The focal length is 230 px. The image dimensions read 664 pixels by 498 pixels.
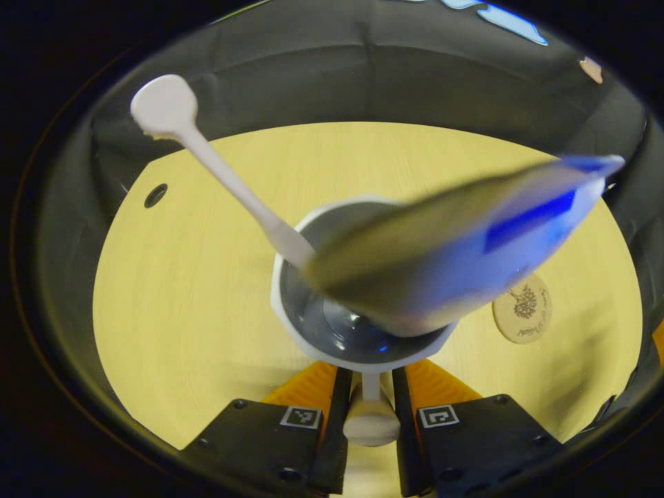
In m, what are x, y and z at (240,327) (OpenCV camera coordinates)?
(-0.097, 0.089, 0.201)

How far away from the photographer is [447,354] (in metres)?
0.17

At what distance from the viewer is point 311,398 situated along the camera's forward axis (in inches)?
3.20

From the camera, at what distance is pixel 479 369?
0.511 feet

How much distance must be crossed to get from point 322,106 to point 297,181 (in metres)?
0.27

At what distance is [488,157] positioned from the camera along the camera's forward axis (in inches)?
12.04

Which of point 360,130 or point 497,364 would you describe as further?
point 360,130

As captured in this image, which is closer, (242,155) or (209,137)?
(242,155)

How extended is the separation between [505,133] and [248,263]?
0.63 meters

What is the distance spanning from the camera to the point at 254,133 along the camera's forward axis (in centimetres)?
38.0

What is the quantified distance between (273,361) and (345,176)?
0.27 m

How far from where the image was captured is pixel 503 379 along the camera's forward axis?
14.2 cm

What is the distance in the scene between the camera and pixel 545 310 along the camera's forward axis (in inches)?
6.67

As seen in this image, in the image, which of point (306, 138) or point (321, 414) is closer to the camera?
point (321, 414)

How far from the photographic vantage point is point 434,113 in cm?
36.7

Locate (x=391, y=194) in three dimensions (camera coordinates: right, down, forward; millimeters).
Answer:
(74, -81, 268)

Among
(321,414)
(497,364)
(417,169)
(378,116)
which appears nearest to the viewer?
(321,414)

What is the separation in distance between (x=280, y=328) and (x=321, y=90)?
49.2cm

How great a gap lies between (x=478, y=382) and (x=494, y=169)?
374 millimetres

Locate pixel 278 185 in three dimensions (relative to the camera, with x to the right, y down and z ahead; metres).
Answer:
(-0.077, -0.099, 0.291)

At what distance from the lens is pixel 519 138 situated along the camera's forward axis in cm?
34.0

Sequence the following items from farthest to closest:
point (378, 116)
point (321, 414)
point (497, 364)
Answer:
point (378, 116) > point (497, 364) > point (321, 414)

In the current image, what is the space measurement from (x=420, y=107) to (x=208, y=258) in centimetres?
50.7
